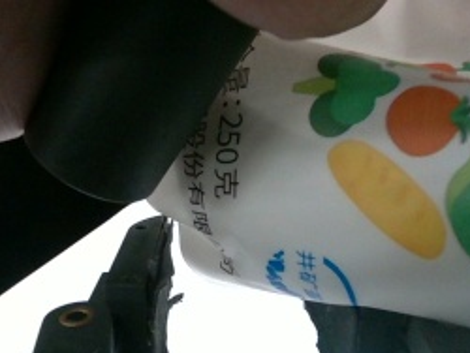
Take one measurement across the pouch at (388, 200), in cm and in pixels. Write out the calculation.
Physical span ≈ 4.0 cm
Edges: (368, 304), (416, 66)
Span in pixels = √((416 - 368)² + (304 - 66)²) = 243 px
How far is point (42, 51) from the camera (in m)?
0.07
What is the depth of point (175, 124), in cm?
8.0
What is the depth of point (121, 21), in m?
0.07
